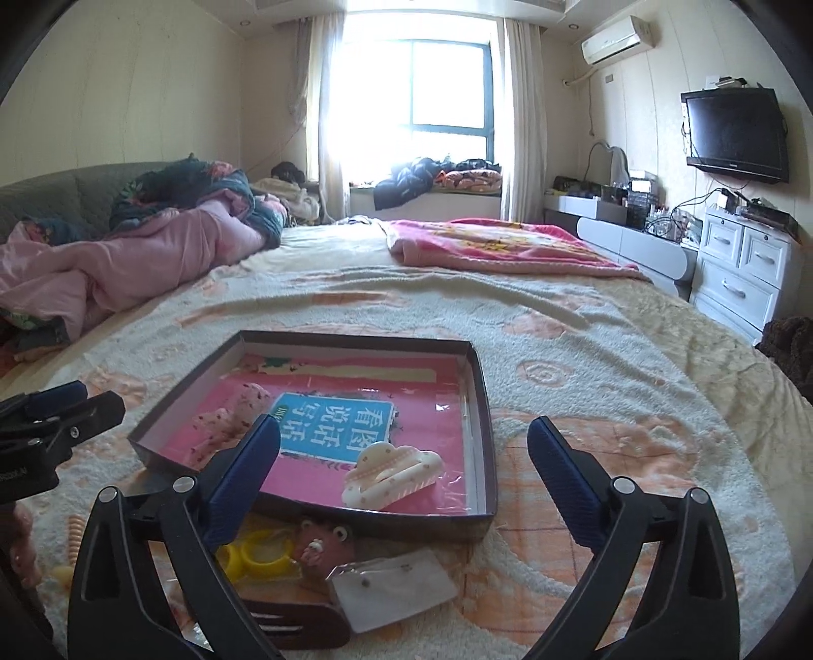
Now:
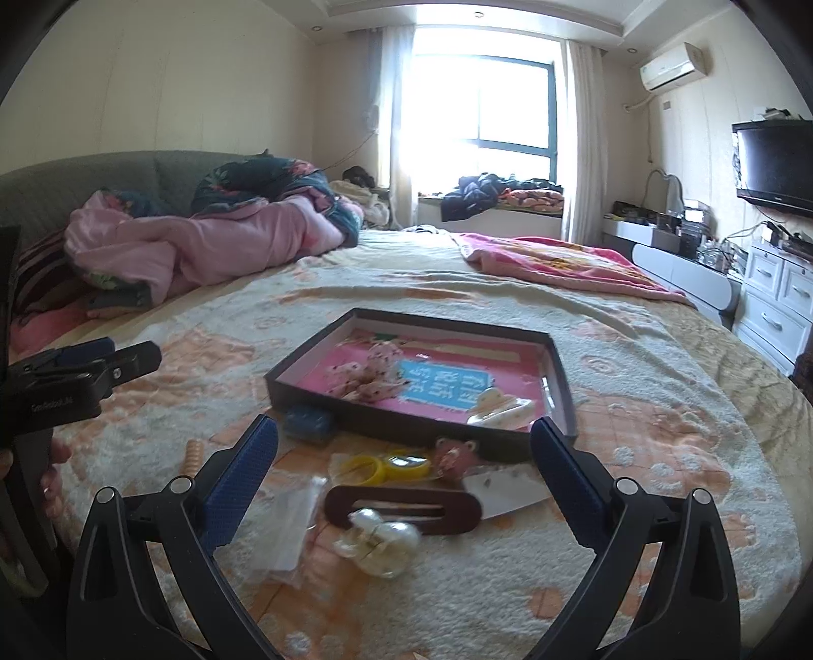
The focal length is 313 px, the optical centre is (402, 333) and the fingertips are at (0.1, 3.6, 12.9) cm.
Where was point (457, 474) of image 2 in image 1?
[323, 573]
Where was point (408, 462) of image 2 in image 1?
[266, 553]
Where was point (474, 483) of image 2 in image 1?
[347, 585]
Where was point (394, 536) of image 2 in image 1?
out of view
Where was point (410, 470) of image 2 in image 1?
[267, 566]
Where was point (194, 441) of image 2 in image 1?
[74, 517]
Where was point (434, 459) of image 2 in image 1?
[295, 551]
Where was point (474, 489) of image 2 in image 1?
[346, 594]
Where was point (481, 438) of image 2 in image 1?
[354, 523]
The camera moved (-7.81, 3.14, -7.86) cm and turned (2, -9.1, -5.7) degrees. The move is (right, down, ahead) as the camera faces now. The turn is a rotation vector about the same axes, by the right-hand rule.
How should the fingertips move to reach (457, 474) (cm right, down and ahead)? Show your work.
In image 1: (323, 573)
Lens distortion: too large to triangulate
Depth by eye ≈ 21.5 cm
Right of the camera ≈ 4.1 cm
Down from the camera ≈ 10.6 cm
Offset = (right, down, depth) − fingertips = (4.1, 10.6, 21.5) − (0.1, 3.6, 12.9) = (4.0, 7.0, 8.6) cm
Is that point where the fingertips would close? no
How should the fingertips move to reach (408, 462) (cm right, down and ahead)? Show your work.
In image 1: (266, 553)
Lens distortion: too large to triangulate
Depth by eye ≈ 22.8 cm
Right of the camera ≈ 0.4 cm
Down from the camera ≈ 10.0 cm
Offset = (right, down, depth) − fingertips = (0.4, 10.0, 22.8) − (0.1, 3.6, 12.9) = (0.3, 6.4, 9.9) cm
Is that point where the fingertips would close? no
